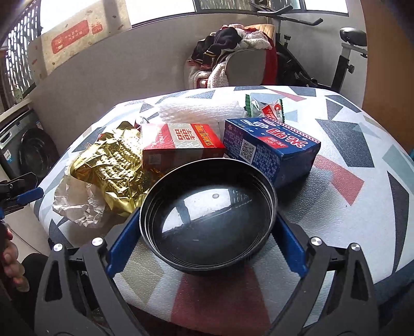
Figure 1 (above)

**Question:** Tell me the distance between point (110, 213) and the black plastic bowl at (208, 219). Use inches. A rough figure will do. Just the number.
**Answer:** 5

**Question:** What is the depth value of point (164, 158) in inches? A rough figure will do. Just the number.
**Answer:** 6

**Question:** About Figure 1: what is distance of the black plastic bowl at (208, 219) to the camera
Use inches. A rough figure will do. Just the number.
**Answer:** 5

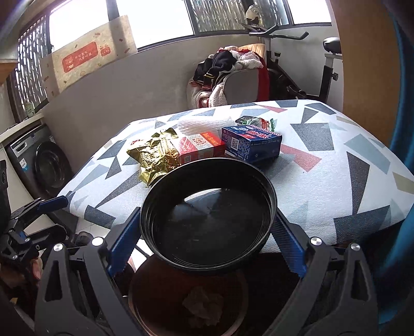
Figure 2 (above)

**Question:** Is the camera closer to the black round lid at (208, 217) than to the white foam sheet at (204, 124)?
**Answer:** yes

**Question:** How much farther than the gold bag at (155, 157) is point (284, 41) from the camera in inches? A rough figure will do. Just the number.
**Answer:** 28

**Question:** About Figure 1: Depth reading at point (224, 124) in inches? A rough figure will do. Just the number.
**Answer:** 8

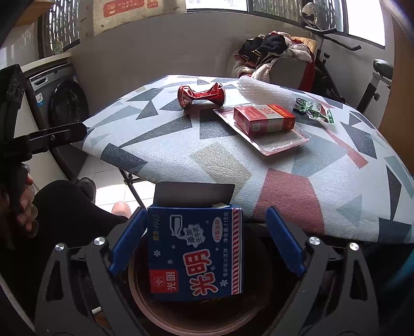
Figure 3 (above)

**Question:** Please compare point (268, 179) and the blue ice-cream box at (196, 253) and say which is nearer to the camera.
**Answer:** blue ice-cream box at (196, 253)

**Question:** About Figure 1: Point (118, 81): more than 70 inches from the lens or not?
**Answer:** no

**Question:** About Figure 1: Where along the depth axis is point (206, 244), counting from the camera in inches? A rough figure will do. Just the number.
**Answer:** 4

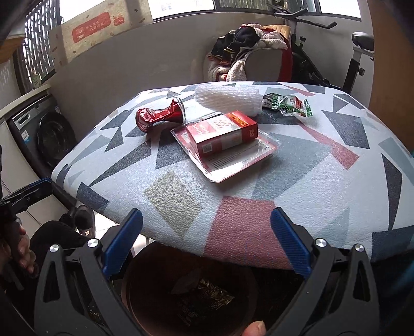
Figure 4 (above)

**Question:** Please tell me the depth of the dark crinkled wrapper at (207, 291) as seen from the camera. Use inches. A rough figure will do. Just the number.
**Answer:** 13

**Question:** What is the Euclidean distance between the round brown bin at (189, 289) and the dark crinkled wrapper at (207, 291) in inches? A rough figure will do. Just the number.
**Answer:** 2

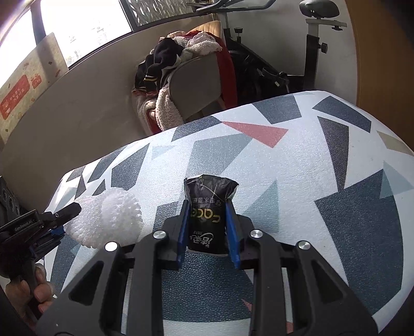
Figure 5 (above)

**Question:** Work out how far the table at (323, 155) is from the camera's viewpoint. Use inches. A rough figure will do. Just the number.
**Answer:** 6

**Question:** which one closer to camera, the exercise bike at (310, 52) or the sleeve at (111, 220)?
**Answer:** sleeve

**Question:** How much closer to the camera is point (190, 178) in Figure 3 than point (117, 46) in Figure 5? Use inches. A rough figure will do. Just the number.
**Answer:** 21

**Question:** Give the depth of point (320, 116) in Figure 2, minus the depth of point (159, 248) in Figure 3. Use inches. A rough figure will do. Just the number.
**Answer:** 11

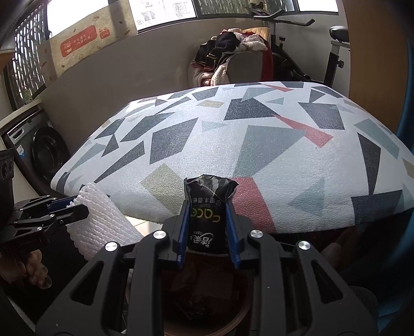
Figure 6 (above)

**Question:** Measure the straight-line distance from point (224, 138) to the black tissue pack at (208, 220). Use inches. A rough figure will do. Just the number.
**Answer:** 7

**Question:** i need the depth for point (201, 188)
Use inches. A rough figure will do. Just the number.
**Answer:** 5

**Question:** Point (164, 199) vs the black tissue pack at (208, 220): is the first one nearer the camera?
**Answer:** no

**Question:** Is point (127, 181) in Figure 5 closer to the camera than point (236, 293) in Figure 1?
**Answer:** no

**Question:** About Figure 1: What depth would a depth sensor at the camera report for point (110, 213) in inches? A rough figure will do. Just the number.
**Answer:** 6

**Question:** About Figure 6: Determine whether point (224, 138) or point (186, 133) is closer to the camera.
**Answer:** point (224, 138)

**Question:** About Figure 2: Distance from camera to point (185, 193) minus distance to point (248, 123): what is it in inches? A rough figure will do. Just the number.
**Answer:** -9

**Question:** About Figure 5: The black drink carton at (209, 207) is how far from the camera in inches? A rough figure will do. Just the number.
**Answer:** 4

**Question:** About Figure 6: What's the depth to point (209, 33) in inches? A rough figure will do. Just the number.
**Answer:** 42

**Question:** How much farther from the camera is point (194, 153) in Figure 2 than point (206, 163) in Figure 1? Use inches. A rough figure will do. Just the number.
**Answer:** 5

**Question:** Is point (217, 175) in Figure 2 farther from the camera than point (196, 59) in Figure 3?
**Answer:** no

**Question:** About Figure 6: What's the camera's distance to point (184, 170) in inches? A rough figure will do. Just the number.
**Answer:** 9

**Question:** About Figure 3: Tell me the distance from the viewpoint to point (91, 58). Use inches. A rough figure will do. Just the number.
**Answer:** 34

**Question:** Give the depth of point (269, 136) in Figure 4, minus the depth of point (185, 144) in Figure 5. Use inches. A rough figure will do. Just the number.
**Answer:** -3

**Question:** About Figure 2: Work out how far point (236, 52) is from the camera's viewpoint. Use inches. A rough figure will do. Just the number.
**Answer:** 35

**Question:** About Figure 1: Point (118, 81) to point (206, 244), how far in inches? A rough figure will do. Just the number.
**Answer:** 52

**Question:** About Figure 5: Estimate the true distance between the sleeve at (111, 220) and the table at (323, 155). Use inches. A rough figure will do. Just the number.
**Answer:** 9

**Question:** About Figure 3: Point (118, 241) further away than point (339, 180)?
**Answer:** no

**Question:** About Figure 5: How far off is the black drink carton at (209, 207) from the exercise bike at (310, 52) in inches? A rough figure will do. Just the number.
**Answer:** 32

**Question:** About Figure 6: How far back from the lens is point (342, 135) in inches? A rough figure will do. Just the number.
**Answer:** 8

